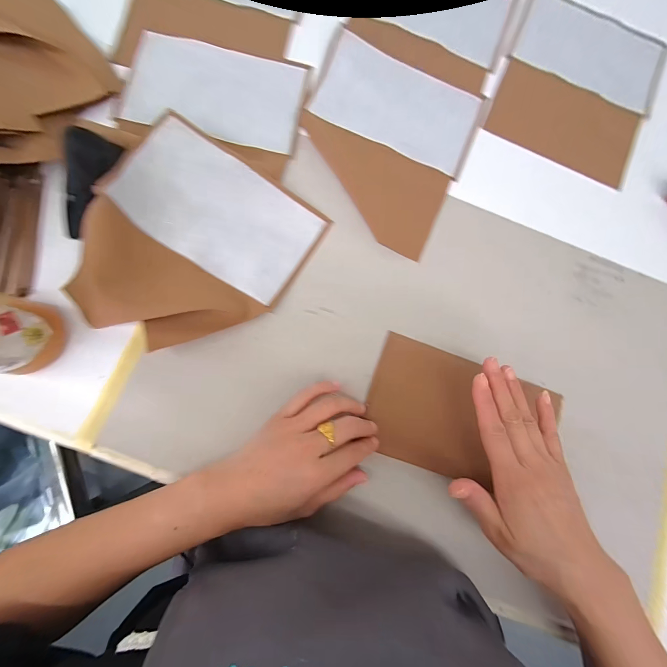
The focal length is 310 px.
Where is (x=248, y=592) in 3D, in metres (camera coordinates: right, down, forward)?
(-0.050, 0.153, 0.183)

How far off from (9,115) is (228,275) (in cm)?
23.5

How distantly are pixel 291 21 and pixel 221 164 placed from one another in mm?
211

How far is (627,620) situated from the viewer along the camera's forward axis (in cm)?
22.1

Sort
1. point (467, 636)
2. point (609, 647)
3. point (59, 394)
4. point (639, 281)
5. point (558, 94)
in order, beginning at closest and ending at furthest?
point (467, 636) → point (609, 647) → point (59, 394) → point (639, 281) → point (558, 94)

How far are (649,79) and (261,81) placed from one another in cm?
47.7

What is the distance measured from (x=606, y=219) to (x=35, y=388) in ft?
2.064

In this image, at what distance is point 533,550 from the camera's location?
0.734 ft

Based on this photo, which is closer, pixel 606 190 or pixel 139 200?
pixel 139 200

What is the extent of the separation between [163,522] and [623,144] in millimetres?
610

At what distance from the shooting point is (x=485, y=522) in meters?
0.240

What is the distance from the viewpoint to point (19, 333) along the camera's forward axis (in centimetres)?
23.9

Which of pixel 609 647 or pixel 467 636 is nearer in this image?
pixel 467 636

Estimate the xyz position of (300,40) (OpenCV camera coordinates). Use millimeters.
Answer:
(-37, -335, 356)

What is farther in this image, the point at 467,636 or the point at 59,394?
the point at 59,394

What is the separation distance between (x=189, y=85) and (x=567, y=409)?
519 mm

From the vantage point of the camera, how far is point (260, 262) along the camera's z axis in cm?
31.3

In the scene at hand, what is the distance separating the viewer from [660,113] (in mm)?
387

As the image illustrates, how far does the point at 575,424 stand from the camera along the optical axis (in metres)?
0.313

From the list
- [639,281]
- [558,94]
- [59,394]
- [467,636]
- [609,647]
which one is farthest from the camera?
[558,94]

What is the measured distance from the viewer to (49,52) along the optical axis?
1.052ft

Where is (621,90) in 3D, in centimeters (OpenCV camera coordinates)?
(36.3, -30.7, 39.3)

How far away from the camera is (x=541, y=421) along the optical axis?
27.7cm
